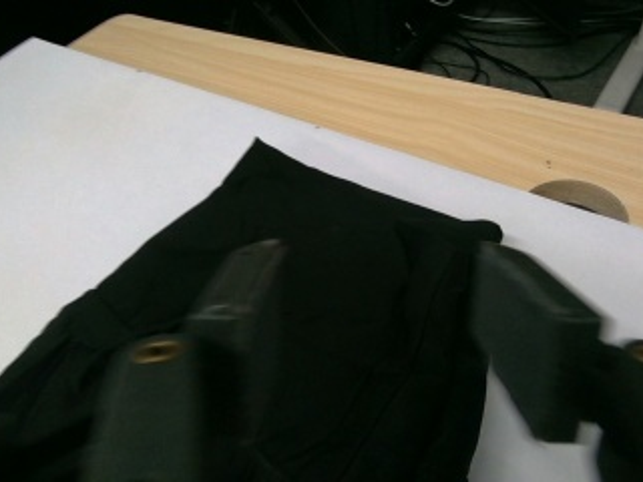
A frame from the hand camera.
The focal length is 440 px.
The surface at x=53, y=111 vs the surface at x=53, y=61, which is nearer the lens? surface at x=53, y=111
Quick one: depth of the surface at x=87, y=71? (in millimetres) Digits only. 401
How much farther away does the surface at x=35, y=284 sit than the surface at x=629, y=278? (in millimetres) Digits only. 80
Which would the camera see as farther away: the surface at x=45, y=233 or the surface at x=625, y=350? surface at x=45, y=233
